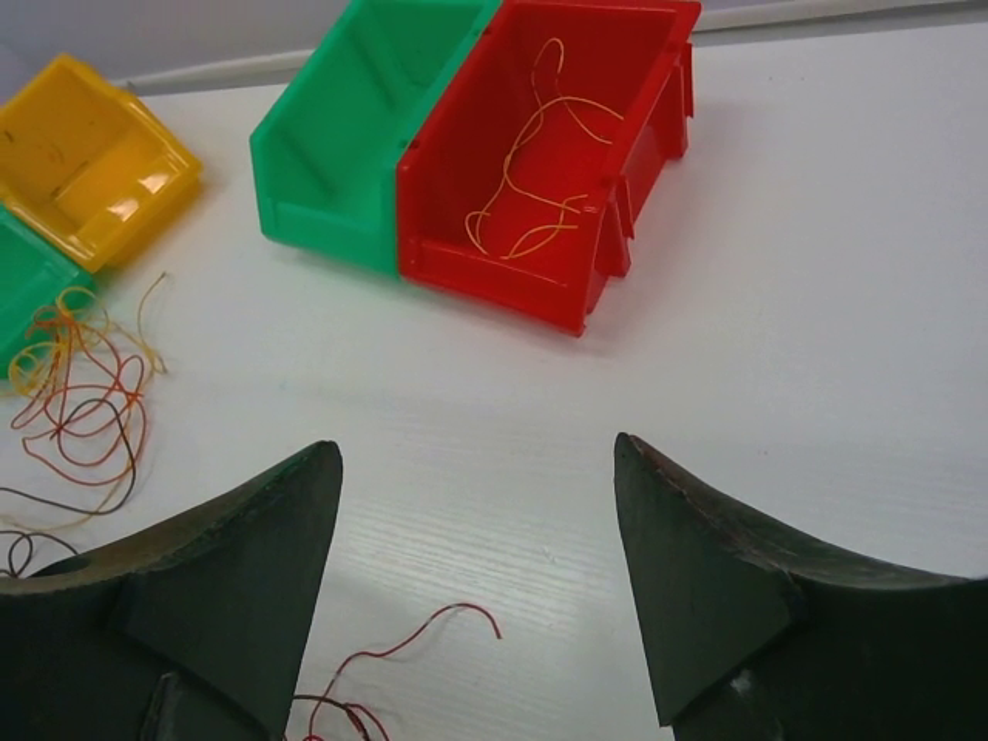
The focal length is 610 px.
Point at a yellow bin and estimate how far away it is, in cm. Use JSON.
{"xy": [98, 176], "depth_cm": 56.0}
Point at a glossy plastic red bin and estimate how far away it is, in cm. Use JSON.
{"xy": [629, 53], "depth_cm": 34.6}
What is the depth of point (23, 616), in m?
0.05
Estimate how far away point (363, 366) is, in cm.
37.9
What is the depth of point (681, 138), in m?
0.36
